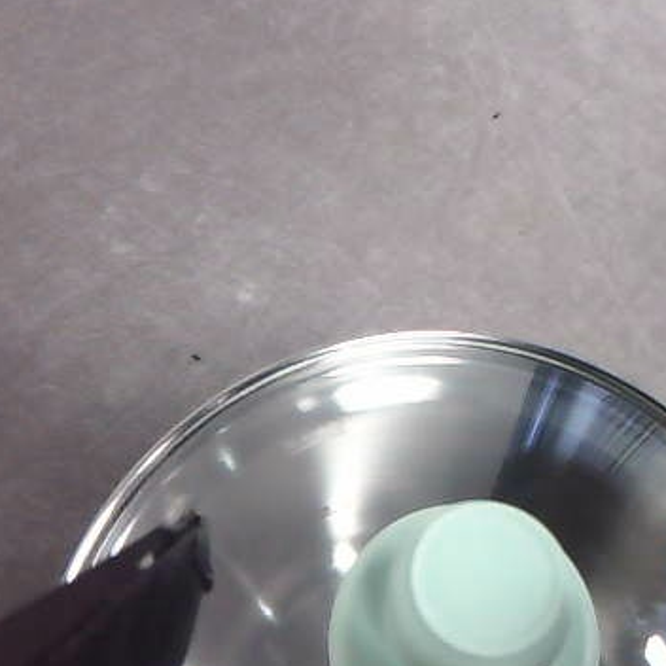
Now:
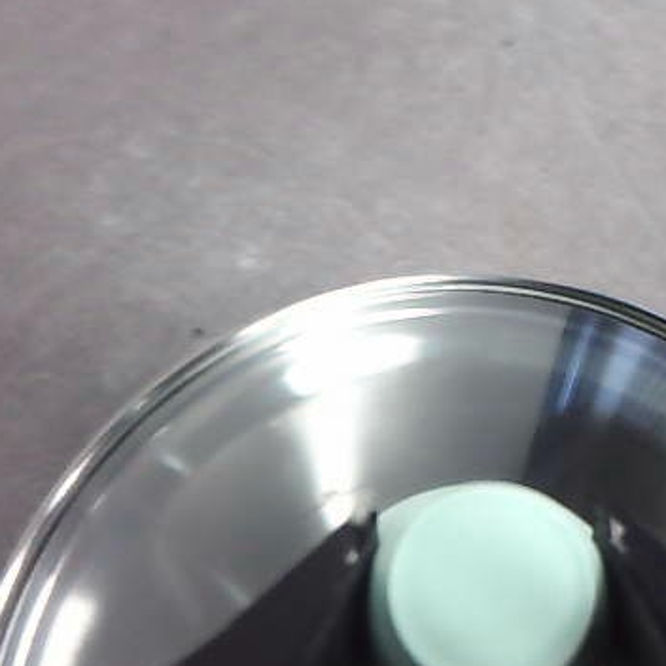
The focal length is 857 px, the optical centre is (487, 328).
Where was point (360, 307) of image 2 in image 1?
[373, 350]
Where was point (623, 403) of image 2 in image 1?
[581, 448]
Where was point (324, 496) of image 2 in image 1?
[334, 506]
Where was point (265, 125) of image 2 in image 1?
[270, 172]
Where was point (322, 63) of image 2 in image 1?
[325, 118]
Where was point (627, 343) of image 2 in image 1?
[588, 397]
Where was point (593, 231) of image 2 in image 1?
[562, 293]
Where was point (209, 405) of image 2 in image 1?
[243, 423]
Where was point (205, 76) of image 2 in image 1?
[216, 121]
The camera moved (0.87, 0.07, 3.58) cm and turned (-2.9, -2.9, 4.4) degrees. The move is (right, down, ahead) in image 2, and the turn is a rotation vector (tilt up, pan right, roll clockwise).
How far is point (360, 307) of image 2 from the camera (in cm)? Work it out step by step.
In image 1: (373, 350)
Lens distortion: small
Corrected for the turn = (373, 350) rotated by (2.9, 2.9, -4.4) degrees = (417, 314)
Parallax in x = 417 - 360 = 57 px
Pixels from centre = 417 - 487 = -70 px
Depth = (focal length · move right - pixels from centre · move ahead) / parallax = (857 · 0.87 - (-70) · 3.58) / 57 = (745.59 - (-250.6)) / 57 = 996.19 / 57 = 17.5 cm
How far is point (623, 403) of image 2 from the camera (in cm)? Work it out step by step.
In image 1: (581, 448)
Lens distortion: small
Corrected for the turn = (581, 448) rotated by (2.9, 2.9, -4.4) degrees = (632, 396)
Parallax in x = 632 - 623 = 9 px, too small to triangulate
Estimated depth ≈ 17.1 cm
